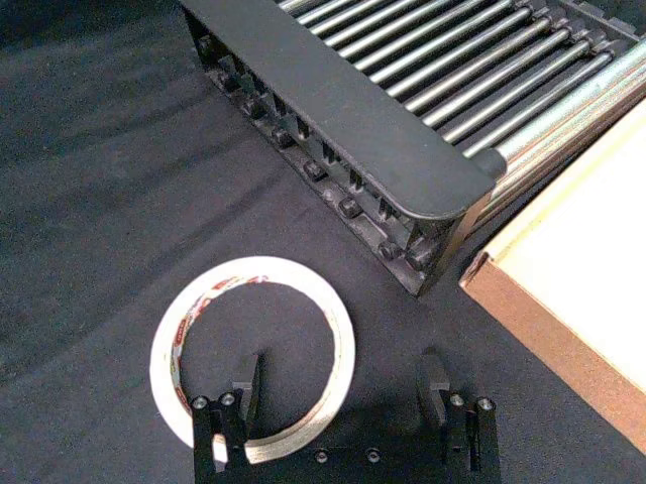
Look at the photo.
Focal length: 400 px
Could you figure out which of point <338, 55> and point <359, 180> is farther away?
point <359, 180>
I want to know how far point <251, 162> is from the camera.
242mm
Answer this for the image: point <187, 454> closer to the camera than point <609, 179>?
yes
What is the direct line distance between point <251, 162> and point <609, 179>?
208mm
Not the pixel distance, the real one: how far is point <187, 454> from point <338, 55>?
175mm
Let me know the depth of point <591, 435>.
167mm
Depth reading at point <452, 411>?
150mm
